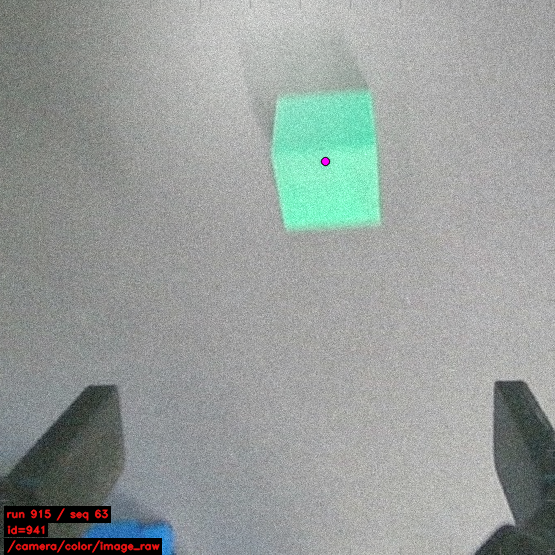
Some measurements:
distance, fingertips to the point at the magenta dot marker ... 9 centimeters.
